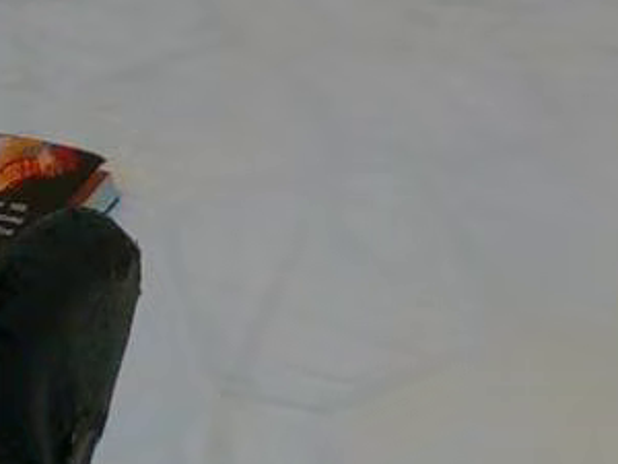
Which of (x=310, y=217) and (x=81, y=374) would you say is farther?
(x=310, y=217)

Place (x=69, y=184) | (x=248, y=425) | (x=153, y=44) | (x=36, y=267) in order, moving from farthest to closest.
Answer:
(x=153, y=44), (x=69, y=184), (x=248, y=425), (x=36, y=267)

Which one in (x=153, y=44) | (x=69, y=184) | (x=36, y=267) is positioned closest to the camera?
(x=36, y=267)

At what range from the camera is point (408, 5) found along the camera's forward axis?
459 mm

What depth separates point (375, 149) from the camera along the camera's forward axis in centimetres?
37.1

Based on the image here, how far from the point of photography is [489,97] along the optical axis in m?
0.392

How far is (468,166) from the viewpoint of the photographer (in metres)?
0.358

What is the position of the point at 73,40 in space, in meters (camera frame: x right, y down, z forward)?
(-0.130, -0.106, 0.461)

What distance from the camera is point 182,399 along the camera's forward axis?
0.287 meters

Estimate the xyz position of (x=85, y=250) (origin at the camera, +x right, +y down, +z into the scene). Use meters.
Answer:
(-0.025, 0.002, 0.093)

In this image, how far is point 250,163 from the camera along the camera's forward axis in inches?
14.62

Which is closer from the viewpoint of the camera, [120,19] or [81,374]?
[81,374]

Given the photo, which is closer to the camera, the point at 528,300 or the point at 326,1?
the point at 528,300

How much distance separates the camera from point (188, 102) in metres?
0.409

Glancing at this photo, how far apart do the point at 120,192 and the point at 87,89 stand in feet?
0.286

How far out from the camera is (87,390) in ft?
0.294

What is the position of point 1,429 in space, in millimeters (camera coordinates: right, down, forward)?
(-25, 16, 69)

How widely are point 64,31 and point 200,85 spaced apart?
0.105 m

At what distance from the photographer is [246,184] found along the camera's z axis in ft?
1.185

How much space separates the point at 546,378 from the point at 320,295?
0.087m

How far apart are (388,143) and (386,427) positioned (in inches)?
5.68

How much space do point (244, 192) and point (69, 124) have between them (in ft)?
0.339
